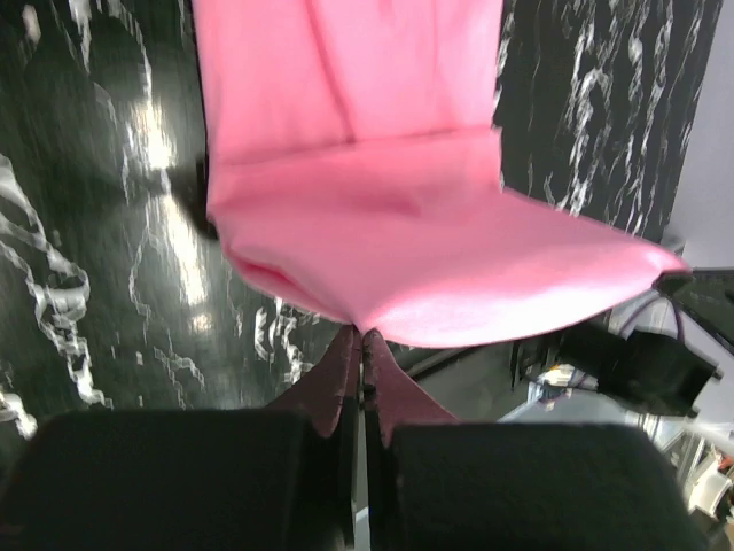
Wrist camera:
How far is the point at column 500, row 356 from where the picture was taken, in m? 0.495 m
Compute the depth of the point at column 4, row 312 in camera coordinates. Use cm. 22.0 cm
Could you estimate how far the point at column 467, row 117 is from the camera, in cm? 34.1 cm
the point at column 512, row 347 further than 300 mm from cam yep
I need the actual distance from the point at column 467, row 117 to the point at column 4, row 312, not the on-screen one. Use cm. 31.7 cm
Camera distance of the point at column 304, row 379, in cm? 9.6 cm
